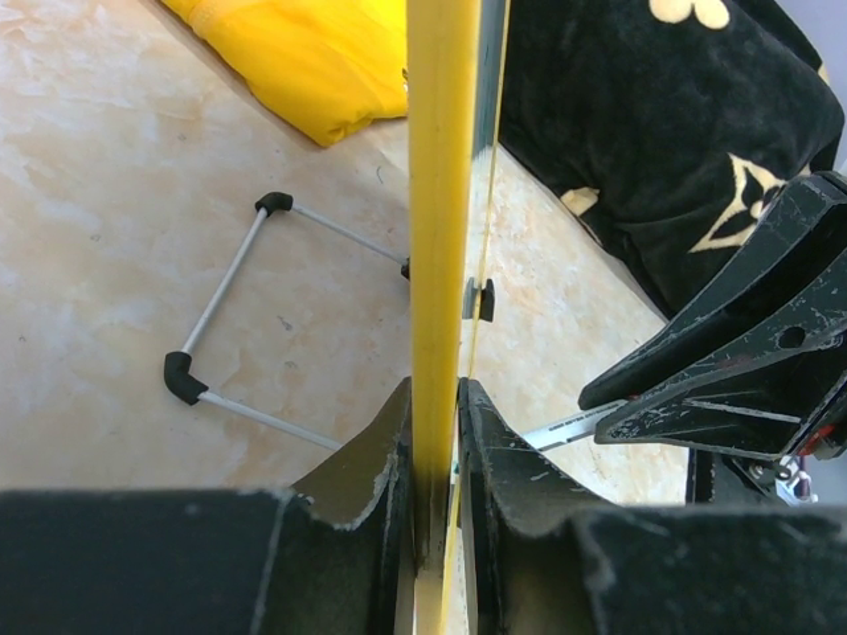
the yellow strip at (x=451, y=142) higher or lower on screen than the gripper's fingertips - higher
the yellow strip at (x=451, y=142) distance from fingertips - 0.092 meters
